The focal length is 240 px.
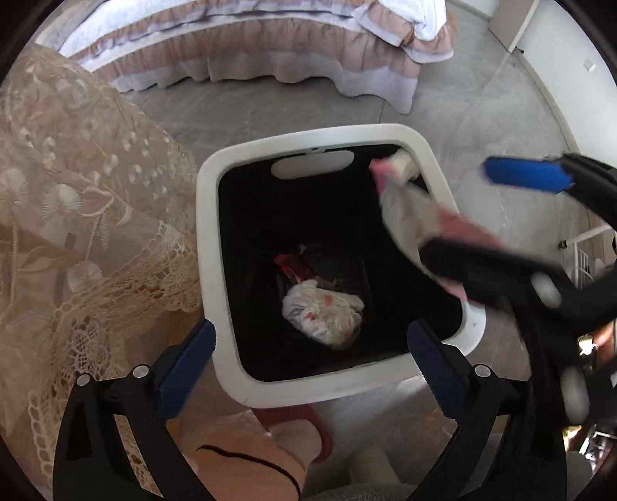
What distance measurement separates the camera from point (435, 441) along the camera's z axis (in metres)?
0.363

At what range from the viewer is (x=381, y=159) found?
0.210 metres

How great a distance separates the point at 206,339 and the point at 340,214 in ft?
0.904

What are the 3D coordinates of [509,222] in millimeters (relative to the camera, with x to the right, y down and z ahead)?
(539, -96, 466)

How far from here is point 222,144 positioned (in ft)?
1.715

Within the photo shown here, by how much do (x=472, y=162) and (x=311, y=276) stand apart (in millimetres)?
542

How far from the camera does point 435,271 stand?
0.272 feet

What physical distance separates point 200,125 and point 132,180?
17.41 inches

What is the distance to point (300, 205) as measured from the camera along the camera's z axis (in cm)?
29.7

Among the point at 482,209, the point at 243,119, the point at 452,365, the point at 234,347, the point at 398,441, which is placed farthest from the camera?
the point at 243,119

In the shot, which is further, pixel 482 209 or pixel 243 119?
pixel 243 119

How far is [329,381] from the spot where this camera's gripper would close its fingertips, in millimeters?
48

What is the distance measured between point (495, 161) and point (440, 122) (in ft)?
2.031

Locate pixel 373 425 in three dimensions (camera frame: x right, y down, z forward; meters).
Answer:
(0.129, 0.342, 0.382)

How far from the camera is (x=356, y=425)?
38.4 cm

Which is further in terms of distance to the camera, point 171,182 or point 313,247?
point 313,247

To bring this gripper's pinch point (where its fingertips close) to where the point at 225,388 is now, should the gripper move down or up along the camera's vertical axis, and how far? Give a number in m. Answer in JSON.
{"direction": "down", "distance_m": 0.053}

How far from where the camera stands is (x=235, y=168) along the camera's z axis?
185mm

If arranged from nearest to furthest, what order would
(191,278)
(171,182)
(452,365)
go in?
(452,365) → (191,278) → (171,182)

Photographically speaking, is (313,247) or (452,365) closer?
(452,365)

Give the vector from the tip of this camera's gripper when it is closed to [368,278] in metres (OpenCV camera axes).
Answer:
(0.100, 0.000, 0.265)

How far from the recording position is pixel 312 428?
34.6 cm

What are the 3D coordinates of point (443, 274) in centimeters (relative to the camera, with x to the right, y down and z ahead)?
(5.0, 0.6, 7.9)

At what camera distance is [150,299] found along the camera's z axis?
14.6 centimetres

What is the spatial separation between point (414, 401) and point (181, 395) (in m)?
0.486

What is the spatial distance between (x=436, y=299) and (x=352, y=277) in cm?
21.6

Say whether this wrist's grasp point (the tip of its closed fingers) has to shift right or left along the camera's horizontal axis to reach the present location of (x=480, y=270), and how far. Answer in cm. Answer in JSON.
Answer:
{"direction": "right", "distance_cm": 5.4}
